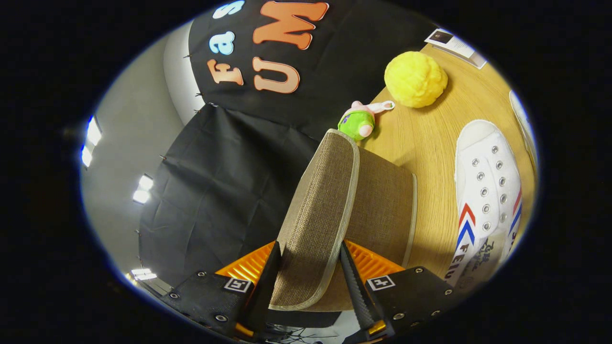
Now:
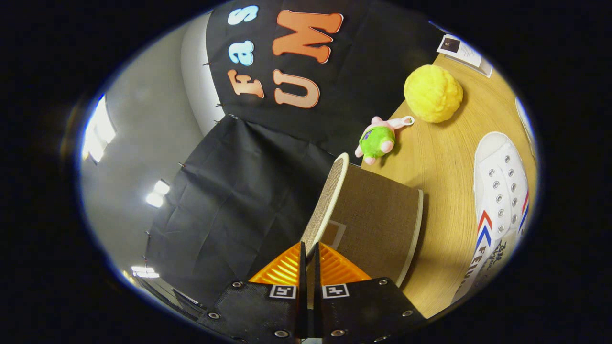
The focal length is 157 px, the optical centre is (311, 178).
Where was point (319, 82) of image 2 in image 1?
[299, 68]
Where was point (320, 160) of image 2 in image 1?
[301, 144]
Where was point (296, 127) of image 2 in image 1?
[276, 113]
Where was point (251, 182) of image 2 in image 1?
[232, 170]
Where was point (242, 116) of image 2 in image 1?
[221, 104]
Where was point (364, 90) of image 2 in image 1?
[344, 75]
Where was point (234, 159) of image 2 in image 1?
[214, 148]
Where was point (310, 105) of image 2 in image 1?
[289, 90]
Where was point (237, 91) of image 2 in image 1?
[216, 80]
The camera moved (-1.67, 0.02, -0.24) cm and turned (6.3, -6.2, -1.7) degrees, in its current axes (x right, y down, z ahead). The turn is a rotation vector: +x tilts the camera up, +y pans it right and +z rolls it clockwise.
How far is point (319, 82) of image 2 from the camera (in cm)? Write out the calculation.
Match in image 1: (299, 68)
Lens distortion: too large to triangulate
Depth by eye ≈ 68.8 cm
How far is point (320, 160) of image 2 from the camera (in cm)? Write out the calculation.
Match in image 1: (301, 144)
Lens distortion: small
With the camera's turn undone = (301, 144) rotated by (-6.3, 6.2, 1.7) degrees = (319, 162)
Disparity in y = 162 - 160 = 2 px, too small to triangulate
Depth by eye ≈ 116.1 cm
